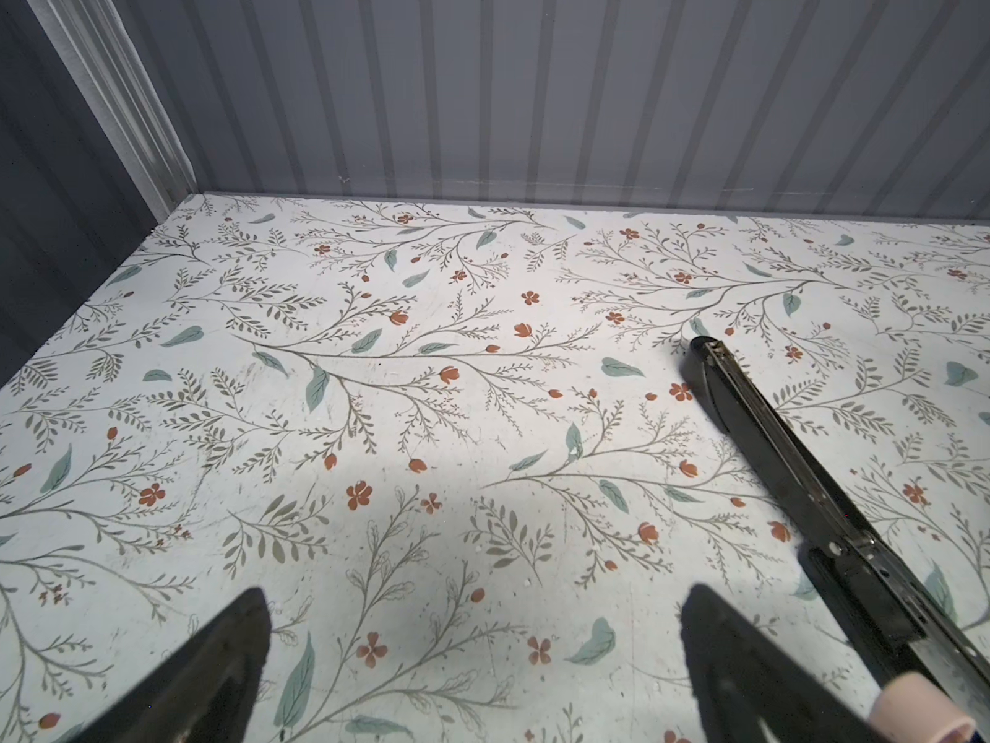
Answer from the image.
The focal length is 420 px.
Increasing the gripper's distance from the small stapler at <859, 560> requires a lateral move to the left.
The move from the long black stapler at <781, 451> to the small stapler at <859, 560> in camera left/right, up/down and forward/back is 1.1 centimeters to the right, 4.4 centimeters down and 3.9 centimeters back.
